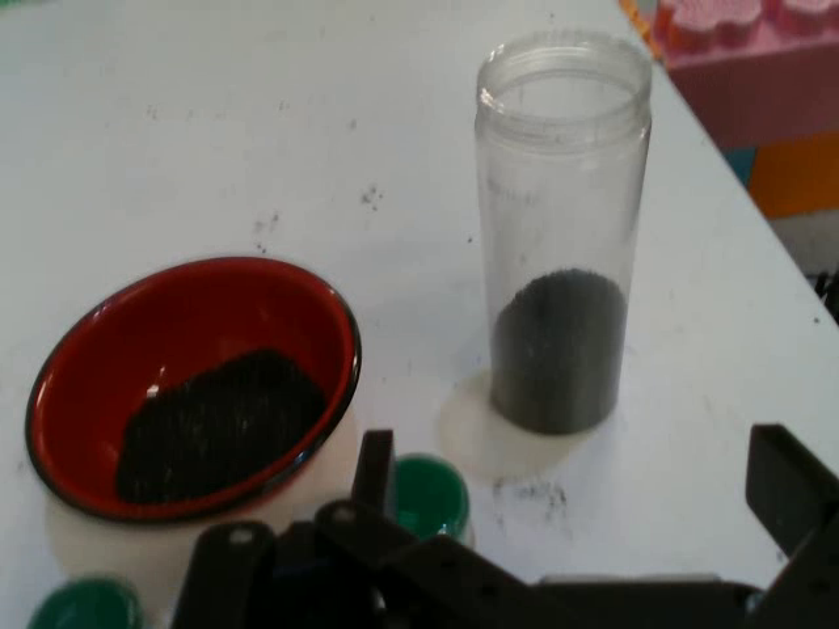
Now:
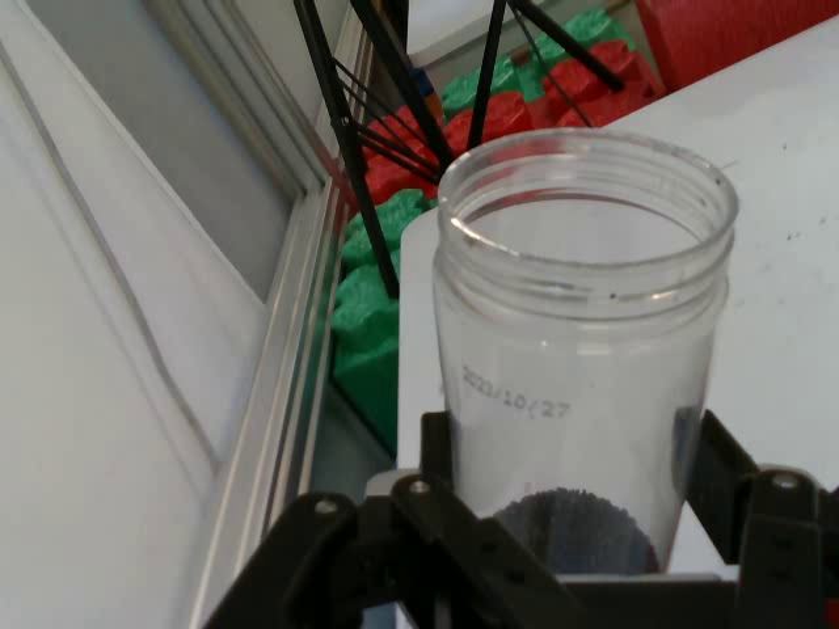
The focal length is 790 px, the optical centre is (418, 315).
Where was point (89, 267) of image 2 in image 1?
out of view
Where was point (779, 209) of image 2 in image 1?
[289, 84]
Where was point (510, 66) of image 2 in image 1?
out of view
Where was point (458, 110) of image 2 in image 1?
out of view
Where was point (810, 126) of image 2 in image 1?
[348, 25]
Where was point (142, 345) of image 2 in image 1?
out of view
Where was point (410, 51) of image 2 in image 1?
out of view
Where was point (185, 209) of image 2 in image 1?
out of view
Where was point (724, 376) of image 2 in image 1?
[175, 202]
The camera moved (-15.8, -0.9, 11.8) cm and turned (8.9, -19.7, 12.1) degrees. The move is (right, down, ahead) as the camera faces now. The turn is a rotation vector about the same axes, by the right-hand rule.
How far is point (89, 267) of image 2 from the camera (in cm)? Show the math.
Match in image 1: out of view, so can't triangulate
Depth by eye ≈ 68.0 cm
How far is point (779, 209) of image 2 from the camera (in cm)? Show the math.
Match in image 1: (289, 84)
Lens distortion: small
Corrected for the turn = (289, 84) rotated by (-8.9, 19.7, -12.1) degrees = (530, 216)
Disparity in x = 530 − 779 = -249 px
Pixels from centre = 530 − 418 = 112 px
Depth = (focal length × move right − pixels from centre × move ahead) / disparity = (790 × (-15.8) − 112 × 11.8) / (-249) = (-12482 − 1321.6) / (-249) = -13803.6 / (-249) = 55.4 cm
